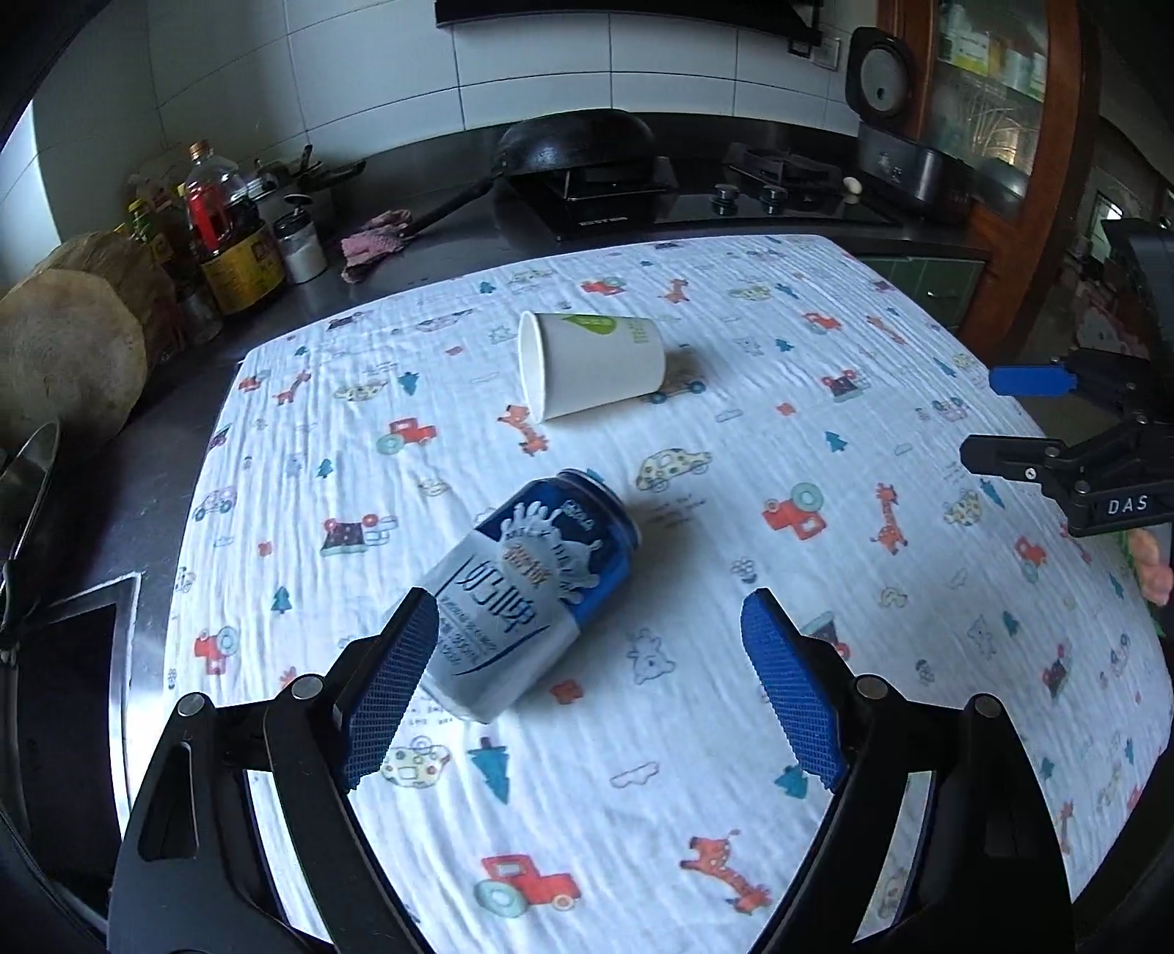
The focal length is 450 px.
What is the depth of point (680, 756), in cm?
17.1
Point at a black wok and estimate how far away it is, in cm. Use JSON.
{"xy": [573, 147], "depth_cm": 58.0}
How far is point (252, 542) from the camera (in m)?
0.249
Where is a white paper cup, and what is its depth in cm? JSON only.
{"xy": [591, 364], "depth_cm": 26.2}
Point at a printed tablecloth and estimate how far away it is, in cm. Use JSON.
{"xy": [734, 456], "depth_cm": 27.6}
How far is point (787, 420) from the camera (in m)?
0.296
